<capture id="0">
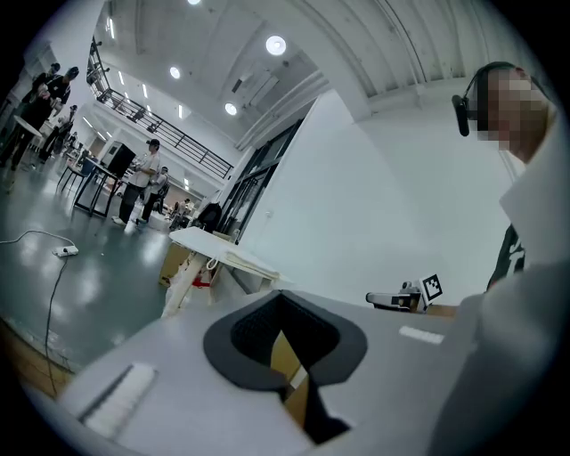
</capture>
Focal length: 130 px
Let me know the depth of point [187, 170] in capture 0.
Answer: 17.3 feet
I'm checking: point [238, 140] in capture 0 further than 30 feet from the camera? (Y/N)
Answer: N
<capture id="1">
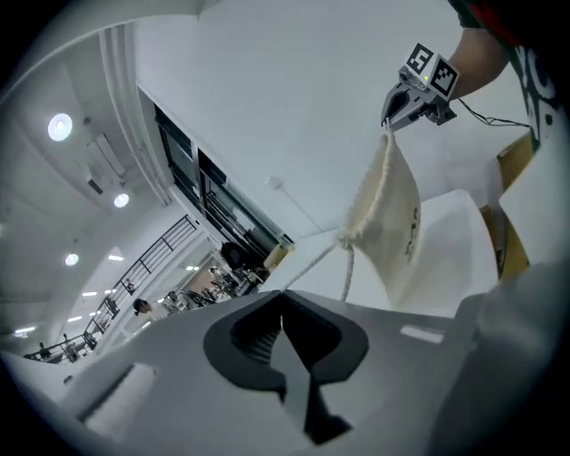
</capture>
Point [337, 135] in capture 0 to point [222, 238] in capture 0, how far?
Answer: 6.7 feet
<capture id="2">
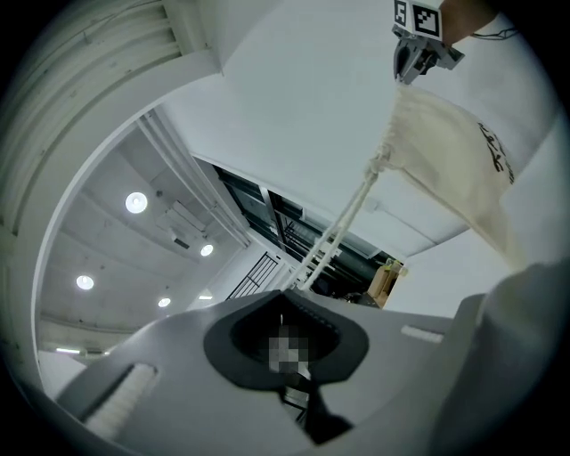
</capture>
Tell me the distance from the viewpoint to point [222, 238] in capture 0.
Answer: 5.9 feet
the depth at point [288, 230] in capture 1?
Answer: 4.2 feet
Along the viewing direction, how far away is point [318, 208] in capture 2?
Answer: 4.1 feet
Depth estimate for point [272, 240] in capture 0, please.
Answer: 4.3 feet
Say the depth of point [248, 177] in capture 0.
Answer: 14.1 feet
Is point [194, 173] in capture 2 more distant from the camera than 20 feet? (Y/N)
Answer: N
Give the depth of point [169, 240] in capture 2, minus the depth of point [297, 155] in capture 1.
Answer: 11.2 feet
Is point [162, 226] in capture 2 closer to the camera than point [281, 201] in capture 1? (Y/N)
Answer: N
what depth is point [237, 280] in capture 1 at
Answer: 15.8 feet
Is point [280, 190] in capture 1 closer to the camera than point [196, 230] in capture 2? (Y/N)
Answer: Y
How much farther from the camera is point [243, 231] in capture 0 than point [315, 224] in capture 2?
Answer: 1.5 feet
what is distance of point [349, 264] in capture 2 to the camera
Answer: 8.1 feet
